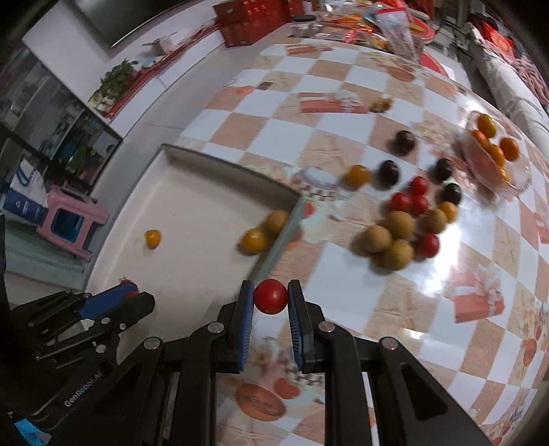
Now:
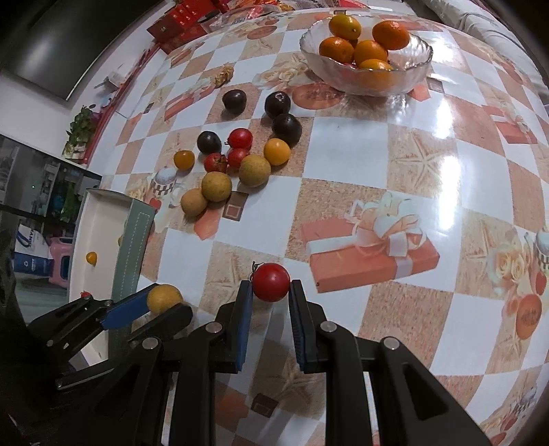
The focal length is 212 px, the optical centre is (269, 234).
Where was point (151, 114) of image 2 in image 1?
[274, 95]
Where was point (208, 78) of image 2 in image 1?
[355, 94]
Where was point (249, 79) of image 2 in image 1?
[406, 123]
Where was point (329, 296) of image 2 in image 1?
[459, 326]
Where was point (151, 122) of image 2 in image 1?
[276, 104]
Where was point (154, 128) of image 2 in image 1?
[284, 113]
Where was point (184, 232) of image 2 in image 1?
[352, 252]
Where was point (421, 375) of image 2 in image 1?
on the gripper
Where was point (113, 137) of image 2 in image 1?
[145, 101]
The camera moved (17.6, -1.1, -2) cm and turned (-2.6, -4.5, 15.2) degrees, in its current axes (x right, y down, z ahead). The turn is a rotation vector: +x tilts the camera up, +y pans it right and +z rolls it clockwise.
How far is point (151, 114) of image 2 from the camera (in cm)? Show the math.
Match in image 1: (274, 95)
Lens distortion: too large to triangulate
Estimated depth ~ 28.3 cm
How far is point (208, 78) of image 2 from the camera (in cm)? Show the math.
Match in image 1: (355, 94)
Lens distortion: too large to triangulate
Estimated depth ~ 24.3 cm
